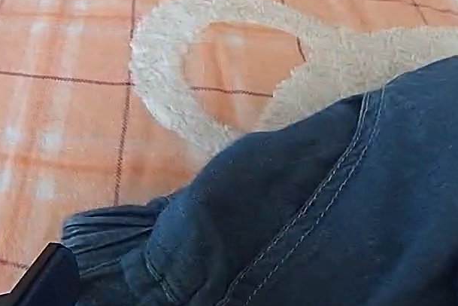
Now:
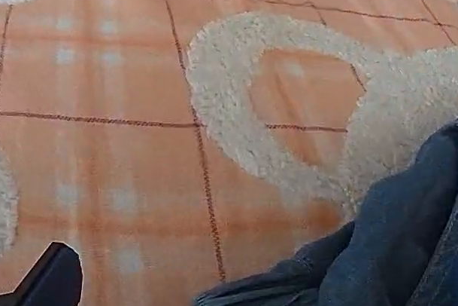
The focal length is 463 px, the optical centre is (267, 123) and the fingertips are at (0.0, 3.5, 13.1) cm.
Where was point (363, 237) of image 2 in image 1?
[202, 178]
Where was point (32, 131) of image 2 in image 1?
out of view
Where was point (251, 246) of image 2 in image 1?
[146, 187]
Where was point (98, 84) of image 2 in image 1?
[58, 49]
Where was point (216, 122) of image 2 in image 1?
[144, 82]
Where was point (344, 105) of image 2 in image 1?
[276, 73]
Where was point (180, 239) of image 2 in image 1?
[88, 176]
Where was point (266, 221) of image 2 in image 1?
[164, 168]
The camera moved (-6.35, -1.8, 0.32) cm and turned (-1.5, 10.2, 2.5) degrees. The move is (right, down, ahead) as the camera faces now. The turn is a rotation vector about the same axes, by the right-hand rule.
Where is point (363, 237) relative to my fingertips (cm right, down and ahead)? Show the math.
Match in image 1: (202, 178)
Lens distortion: small
With the camera's turn undone = (202, 178) rotated by (1.5, -10.2, -2.5) degrees = (118, 172)
Disparity in x = 118 - 363 = -245 px
Pixels from centre = 118 - 267 = -149 px
Depth = (focal length * move right - pixels from centre * move ahead) / disparity = (463 * (-6.35) - (-149) * 0.32) / (-245) = (-2940.05 - (-47.68)) / (-245) = -2892.37 / (-245) = 11.8 cm
Right of the camera = (x - centre x) * depth / focal length = (363 - 267) * 11.8 / 463 = 2.4 cm
Down from the camera = (y - centre y) * depth / focal length = (237 - 123) * 11.8 / 463 = 2.9 cm
Offset = (right, down, depth) - fingertips = (2.4, 2.9, 11.8) - (0.0, 3.5, 13.1) = (2.4, -0.6, -1.3) cm
Between the fingers? maybe
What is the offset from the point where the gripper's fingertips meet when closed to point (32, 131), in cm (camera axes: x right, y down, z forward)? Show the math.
Match in image 1: out of view, so can't triangulate
Estimated depth ~ 15.0 cm
Right of the camera ~ -8.4 cm
Down from the camera ~ 0.3 cm
Offset = (right, down, depth) - fingertips = (-8.4, 0.3, 15.0) - (0.0, 3.5, 13.1) = (-8.4, -3.2, 1.9) cm
Between the fingers? no
